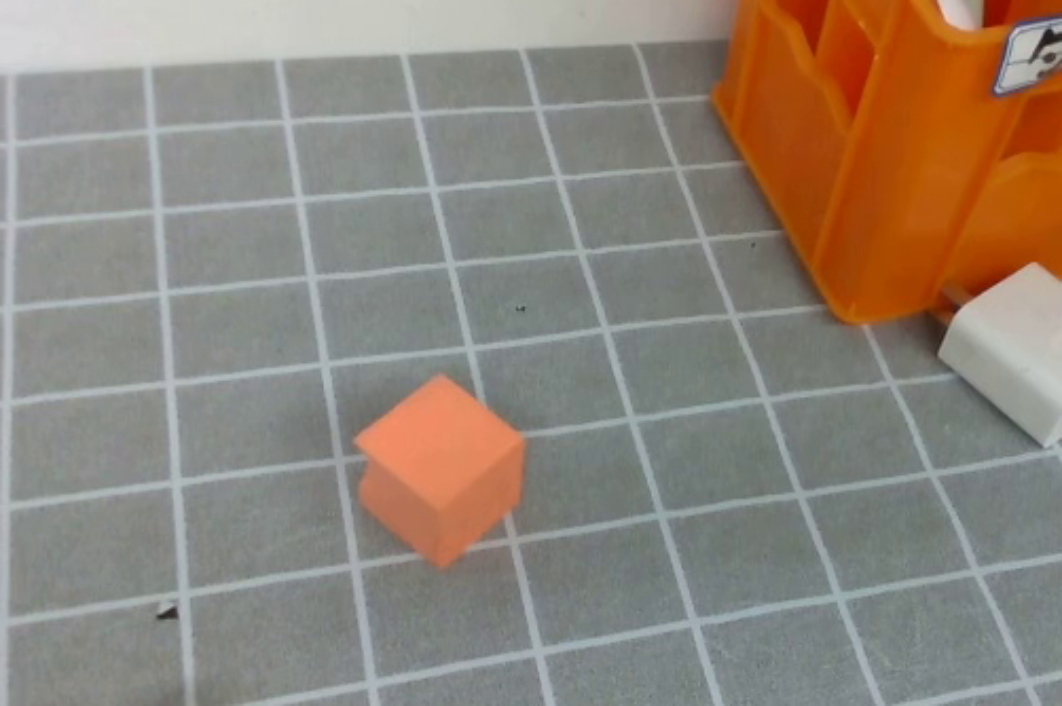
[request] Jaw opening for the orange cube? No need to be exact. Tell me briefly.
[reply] Maybe 5 cm.
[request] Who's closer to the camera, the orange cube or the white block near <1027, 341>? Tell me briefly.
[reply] The orange cube sits closer.
